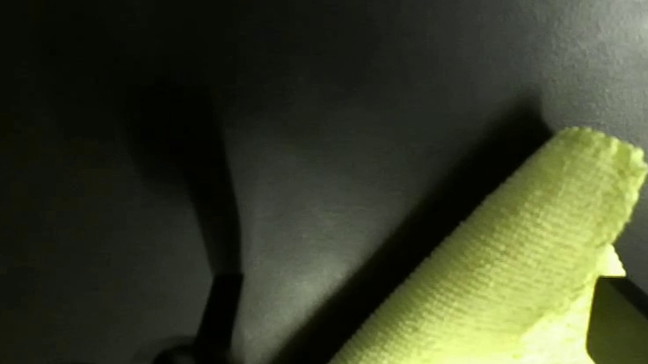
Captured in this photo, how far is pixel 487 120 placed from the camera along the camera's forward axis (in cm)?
15.5

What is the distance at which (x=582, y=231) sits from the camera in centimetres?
14.3

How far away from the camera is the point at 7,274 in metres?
0.166

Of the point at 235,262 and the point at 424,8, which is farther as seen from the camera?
the point at 235,262

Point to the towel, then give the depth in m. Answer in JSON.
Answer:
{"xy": [480, 300], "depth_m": 0.149}

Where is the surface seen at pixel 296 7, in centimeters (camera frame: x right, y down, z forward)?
(-0.6, -3.7, 14.0)

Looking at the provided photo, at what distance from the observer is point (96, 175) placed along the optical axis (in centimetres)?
15.5

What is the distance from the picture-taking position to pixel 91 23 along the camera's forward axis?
0.455ft

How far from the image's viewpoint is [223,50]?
14.3 centimetres

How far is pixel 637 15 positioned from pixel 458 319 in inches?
3.07

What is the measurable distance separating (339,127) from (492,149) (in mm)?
38

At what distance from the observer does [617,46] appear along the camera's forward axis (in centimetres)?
14.8

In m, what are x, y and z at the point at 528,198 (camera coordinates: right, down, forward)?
(0.045, 0.004, 0.145)

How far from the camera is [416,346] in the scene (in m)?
0.155

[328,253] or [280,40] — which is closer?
[280,40]

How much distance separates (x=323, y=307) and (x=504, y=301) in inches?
2.00

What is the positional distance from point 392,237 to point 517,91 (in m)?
0.047
